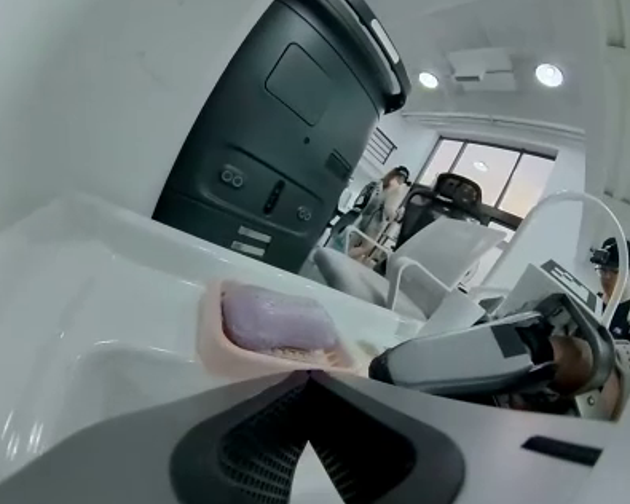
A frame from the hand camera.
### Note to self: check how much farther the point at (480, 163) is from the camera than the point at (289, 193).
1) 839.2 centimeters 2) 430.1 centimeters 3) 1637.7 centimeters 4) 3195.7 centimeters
2) 430.1 centimeters

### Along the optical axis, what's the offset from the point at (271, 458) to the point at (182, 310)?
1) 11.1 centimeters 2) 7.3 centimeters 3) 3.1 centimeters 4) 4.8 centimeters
2) 7.3 centimeters

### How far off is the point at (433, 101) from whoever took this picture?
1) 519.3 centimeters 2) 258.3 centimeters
1) 519.3 centimeters

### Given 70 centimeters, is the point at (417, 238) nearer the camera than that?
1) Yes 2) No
2) No

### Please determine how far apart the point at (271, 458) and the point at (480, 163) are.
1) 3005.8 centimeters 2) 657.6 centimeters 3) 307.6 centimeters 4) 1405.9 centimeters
2) 657.6 centimeters

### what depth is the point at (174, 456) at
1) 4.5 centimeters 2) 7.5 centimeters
1) 4.5 centimeters

